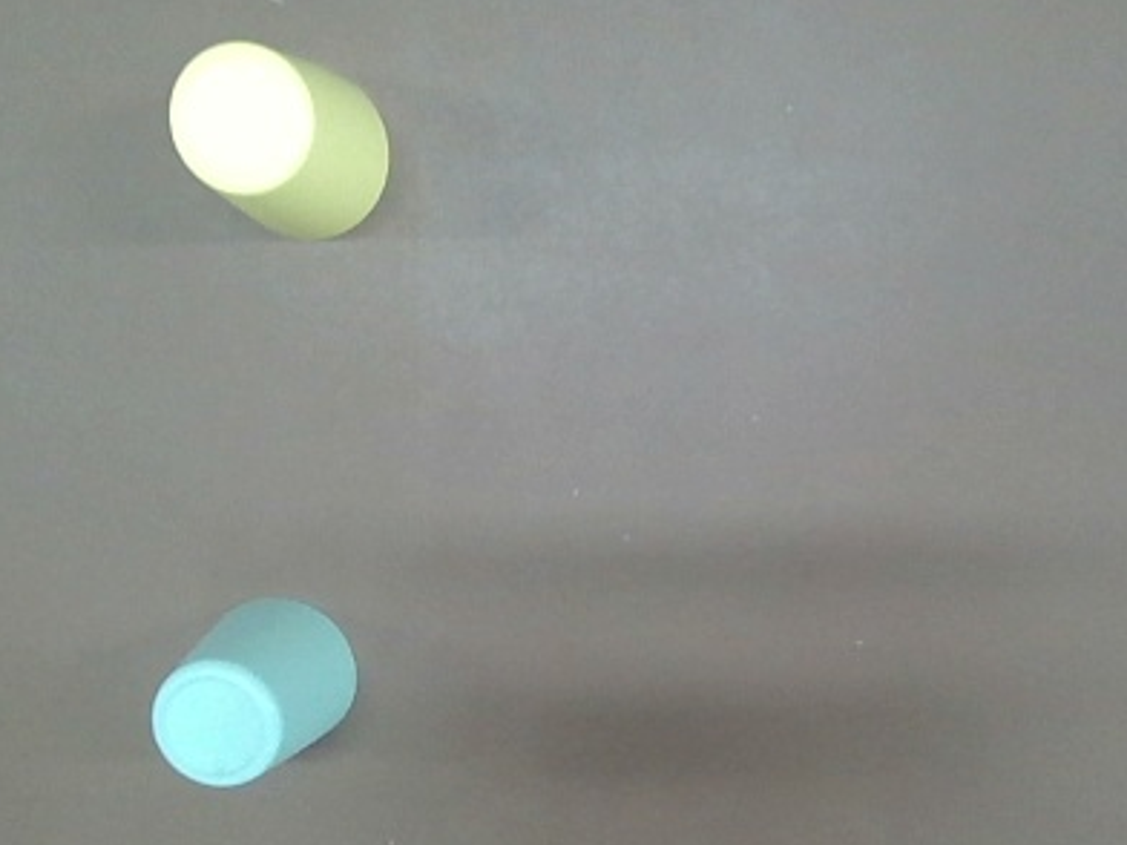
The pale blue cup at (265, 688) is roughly 6.4 centimeters across.
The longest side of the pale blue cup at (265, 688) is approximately 9.7 centimeters.
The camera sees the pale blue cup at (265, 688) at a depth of 46.7 centimeters.
